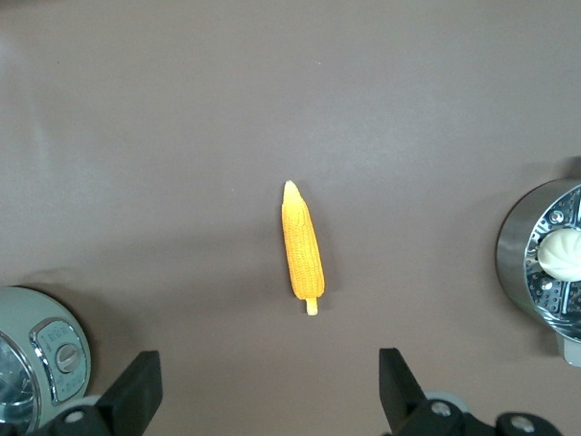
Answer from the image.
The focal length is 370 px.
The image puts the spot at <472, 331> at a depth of 595 mm.
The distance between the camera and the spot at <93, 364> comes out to 631 mm.
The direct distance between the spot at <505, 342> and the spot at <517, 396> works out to 97 mm.
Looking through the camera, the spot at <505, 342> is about 595 mm away.
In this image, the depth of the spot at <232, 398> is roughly 627 mm.
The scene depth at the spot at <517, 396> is 604 mm.
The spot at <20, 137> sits 592 mm from the camera.
